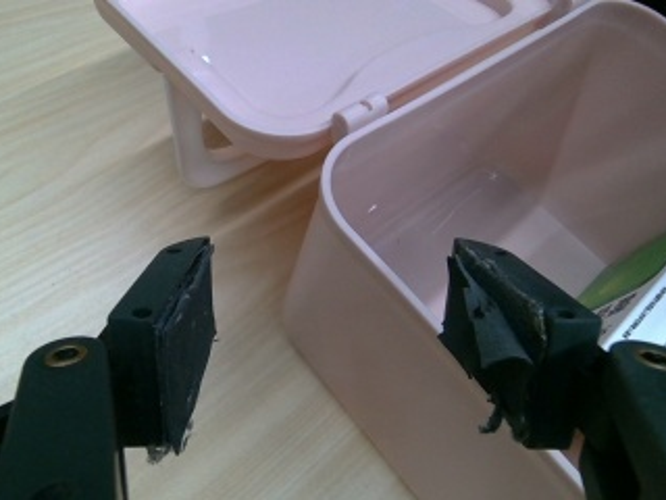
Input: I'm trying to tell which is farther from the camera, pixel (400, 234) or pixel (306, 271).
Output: Comparing how far pixel (400, 234) and pixel (306, 271) are from the camera, the farther is pixel (400, 234).
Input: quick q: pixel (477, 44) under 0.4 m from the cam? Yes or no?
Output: Yes.
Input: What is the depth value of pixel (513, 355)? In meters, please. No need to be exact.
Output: Pixel (513, 355) lies at roughly 0.08 m from the camera.
